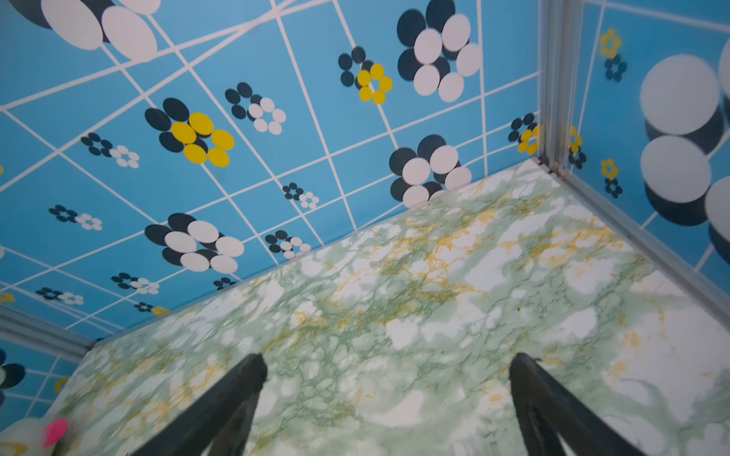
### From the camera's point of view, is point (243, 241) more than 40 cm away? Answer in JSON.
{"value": true}

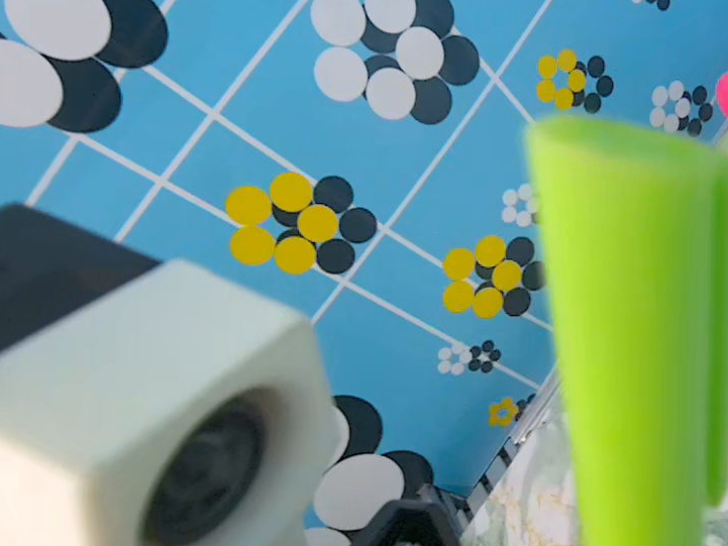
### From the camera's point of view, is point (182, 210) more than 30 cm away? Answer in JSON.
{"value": true}

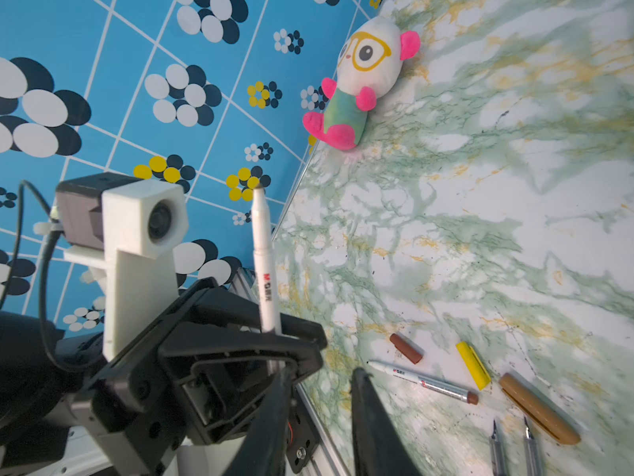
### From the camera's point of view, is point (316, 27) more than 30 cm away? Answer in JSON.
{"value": true}

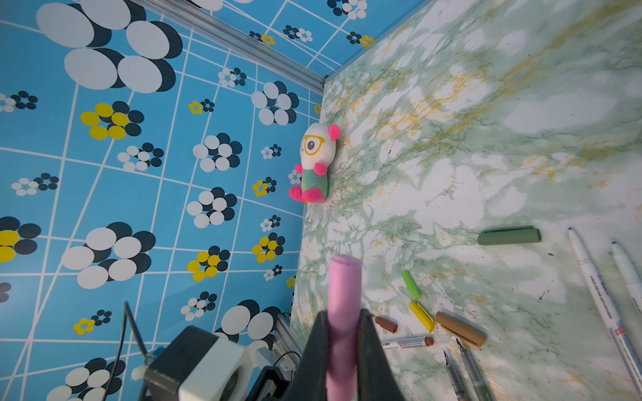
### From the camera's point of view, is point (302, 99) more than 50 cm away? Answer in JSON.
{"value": true}

